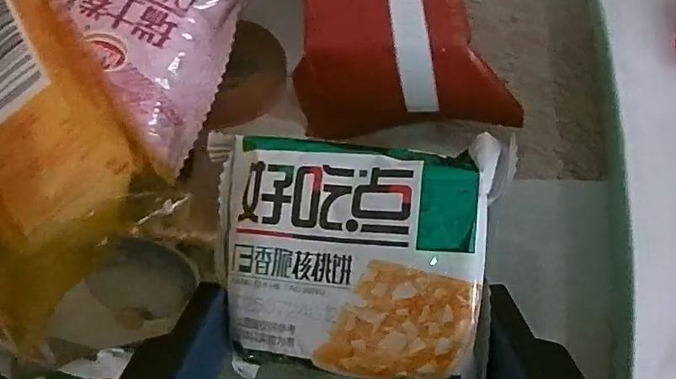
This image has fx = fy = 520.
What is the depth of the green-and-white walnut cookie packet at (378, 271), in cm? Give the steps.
Physical size ~ 5.6 cm
Endpoints: (222, 273), (484, 270)
Size in the image = sqrt((484 - 222)**2 + (273 - 270)**2) = 262 px
Depth = focal length * physical size / size in the image = 520 * 5.6 / 262 = 11.1 cm
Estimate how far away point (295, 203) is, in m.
0.110
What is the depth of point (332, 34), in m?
0.123
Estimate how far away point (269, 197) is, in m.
0.111
